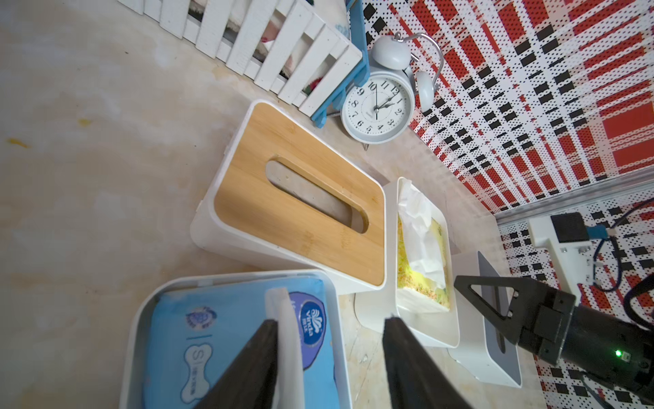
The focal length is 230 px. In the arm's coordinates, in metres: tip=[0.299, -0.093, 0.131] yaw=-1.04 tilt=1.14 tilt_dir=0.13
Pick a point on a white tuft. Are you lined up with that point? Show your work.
White tuft: pixel (283, 318)
Where the gripper would land if it went straight down: (228, 338)
Offset right in the picture ≈ -0.019 m, ignoring height (the point only appears right of the landing spot because of the viewpoint)
Offset up in the picture ≈ 0.003 m
Picture right, in the arm's axes = (cos(yaw), sin(yaw)) = (cos(-1.04), sin(-1.04)) = (0.506, -0.862)
Picture up, in the arm's axes = (-sin(yaw), cos(yaw)) = (0.862, 0.506)
Move = offset right × picture right + offset up × picture up = -0.019 × (0.506, -0.862) + 0.003 × (0.862, 0.506) = (-0.007, 0.018) m
New position = tip + move = (0.299, -0.093) + (-0.007, 0.018) = (0.292, -0.075) m
Length of the move = √((-0.007)² + 0.018²) = 0.019 m
Lined up (within 0.02 m)? 0.019 < 0.02, so yes
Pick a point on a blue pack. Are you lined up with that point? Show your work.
Blue pack: pixel (226, 340)
Where the gripper would land if it went straight down: (228, 338)
Offset right in the picture ≈ -0.021 m
Offset up in the picture ≈ -0.003 m
Picture right, in the arm's axes = (cos(yaw), sin(yaw)) = (cos(-1.04), sin(-1.04)) = (0.506, -0.862)
Picture up, in the arm's axes = (-sin(yaw), cos(yaw)) = (0.862, 0.506)
Move = offset right × picture right + offset up × picture up = -0.021 × (0.506, -0.862) + (-0.003) × (0.862, 0.506) = (-0.013, 0.017) m
New position = tip + move = (0.299, -0.093) + (-0.013, 0.017) = (0.286, -0.076) m
Length of the move = √((-0.013)² + 0.017²) = 0.021 m
Lined up (within 0.02 m)? 0.021 ≥ 0.02, so no
